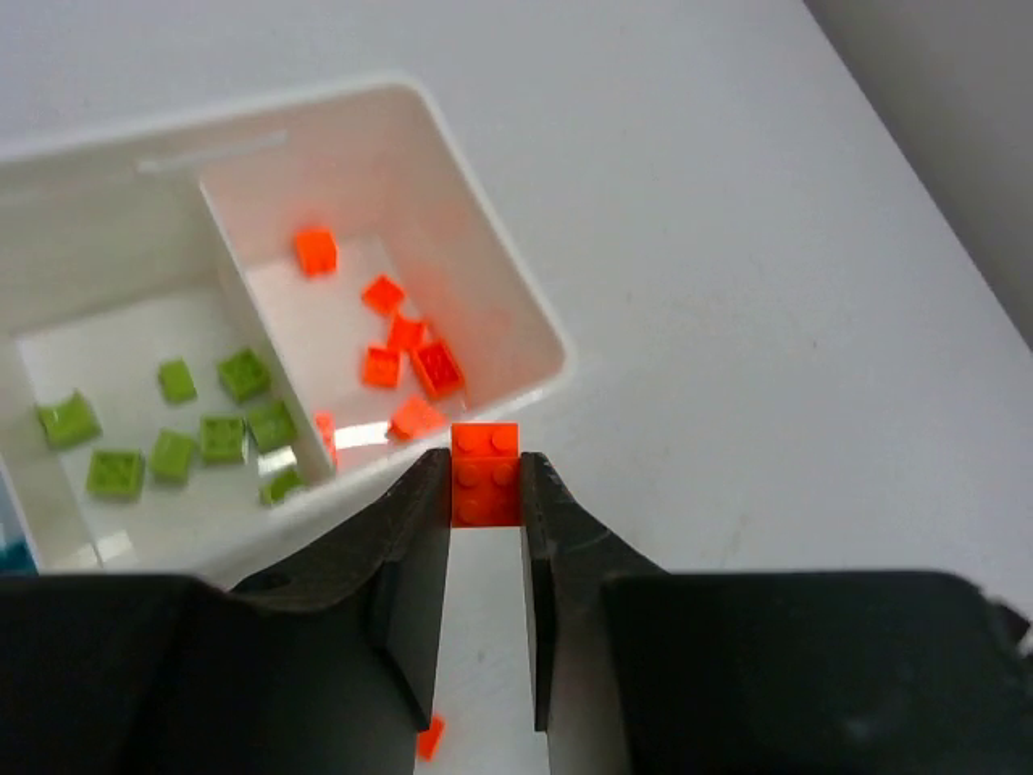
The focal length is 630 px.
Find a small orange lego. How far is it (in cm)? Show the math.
Location: (436, 367)
Endpoints: (425, 345), (449, 394)
Span in pixels = √((449 − 425)² + (394 − 345)²) = 55 px
Real span ≈ 2.6 cm
Depth = focal length × real span / span in pixels = 630 × 2.6 / 55 = 29.8 cm
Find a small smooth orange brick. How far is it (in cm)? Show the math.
Location: (381, 370)
Endpoints: (378, 387), (386, 349)
Span in pixels = √((386 − 378)² + (387 − 349)²) = 39 px
Real span ≈ 1.8 cm
Depth = focal length × real span / span in pixels = 630 × 1.8 / 39 = 29.1 cm
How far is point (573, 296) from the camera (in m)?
0.344
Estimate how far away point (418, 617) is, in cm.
10.1
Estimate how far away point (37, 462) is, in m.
0.219
